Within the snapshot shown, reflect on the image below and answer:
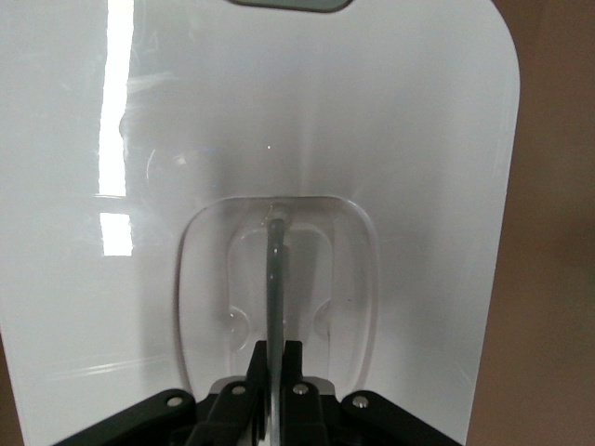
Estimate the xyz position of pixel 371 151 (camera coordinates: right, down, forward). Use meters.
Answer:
(0.042, -0.044, 0.211)

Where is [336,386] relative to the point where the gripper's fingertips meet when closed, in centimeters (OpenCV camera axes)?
(3.3, 4.0, 6.7)

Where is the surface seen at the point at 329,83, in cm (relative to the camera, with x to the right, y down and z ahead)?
(1.5, -7.6, 19.0)

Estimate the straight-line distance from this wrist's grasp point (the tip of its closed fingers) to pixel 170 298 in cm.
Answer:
7.5

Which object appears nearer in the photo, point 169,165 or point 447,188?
point 169,165

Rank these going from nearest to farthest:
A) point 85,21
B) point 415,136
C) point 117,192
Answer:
point 85,21 < point 117,192 < point 415,136

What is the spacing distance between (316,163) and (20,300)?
0.172 m

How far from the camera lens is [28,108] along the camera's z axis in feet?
0.527

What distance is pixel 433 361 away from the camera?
24.2cm

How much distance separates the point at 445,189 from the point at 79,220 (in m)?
0.208

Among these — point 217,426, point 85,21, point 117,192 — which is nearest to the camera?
point 217,426

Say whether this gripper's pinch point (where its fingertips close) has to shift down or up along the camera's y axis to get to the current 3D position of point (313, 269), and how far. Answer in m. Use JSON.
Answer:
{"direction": "up", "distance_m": 0.037}

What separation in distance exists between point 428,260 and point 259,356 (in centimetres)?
13.2

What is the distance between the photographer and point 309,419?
97 mm

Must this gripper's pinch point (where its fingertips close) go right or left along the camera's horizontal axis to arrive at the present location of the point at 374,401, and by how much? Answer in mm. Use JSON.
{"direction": "right", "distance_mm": 33}

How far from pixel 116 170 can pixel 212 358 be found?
4.58 inches

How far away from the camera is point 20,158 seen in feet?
0.544

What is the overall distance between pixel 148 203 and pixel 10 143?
0.208ft

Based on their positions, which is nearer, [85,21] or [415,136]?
[85,21]

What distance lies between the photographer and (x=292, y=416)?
0.099 metres

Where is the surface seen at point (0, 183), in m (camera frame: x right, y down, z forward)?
(-0.139, -0.020, 0.165)

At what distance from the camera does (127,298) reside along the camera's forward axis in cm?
19.6

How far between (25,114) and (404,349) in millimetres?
244

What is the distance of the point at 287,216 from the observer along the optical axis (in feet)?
0.706

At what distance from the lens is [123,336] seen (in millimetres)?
199

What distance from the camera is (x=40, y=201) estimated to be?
0.176 m

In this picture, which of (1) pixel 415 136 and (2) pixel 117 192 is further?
(1) pixel 415 136
